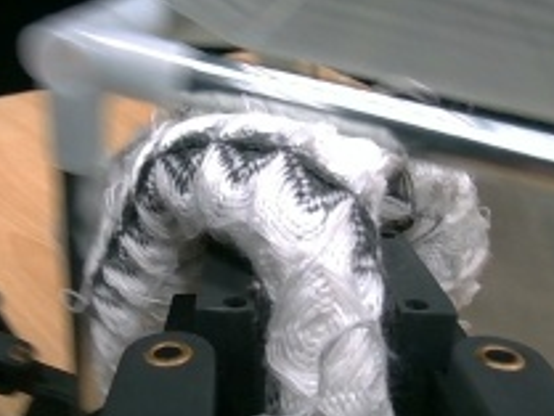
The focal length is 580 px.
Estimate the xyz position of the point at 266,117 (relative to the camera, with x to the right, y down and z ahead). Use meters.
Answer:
(-0.002, -0.013, 0.088)

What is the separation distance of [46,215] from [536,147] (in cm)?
33.4

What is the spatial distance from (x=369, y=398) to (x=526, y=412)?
19mm

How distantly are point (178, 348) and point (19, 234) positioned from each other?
0.319m

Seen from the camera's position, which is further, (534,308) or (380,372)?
(534,308)

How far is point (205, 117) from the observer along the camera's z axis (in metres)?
0.088

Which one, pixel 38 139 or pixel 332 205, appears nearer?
pixel 332 205

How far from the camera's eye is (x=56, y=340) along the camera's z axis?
0.940ft

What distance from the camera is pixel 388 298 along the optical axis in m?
0.082

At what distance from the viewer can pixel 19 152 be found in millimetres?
439

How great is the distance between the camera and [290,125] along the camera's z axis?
0.088 meters

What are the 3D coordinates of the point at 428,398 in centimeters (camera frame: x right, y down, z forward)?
(2.1, 2.7, 7.9)

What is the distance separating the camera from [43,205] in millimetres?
386

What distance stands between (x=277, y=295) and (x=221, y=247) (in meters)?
0.014

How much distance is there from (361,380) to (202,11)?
9.5 centimetres

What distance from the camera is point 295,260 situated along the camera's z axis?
7.9 centimetres

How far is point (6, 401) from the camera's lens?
249 millimetres

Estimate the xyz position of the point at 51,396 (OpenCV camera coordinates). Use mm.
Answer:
(-70, 58, 172)

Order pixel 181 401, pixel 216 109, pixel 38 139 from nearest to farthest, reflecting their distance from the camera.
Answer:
pixel 181 401, pixel 216 109, pixel 38 139

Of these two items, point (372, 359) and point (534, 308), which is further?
point (534, 308)

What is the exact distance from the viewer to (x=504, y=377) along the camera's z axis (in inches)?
2.72

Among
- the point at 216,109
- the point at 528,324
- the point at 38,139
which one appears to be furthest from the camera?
the point at 38,139

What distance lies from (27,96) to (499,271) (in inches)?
16.88
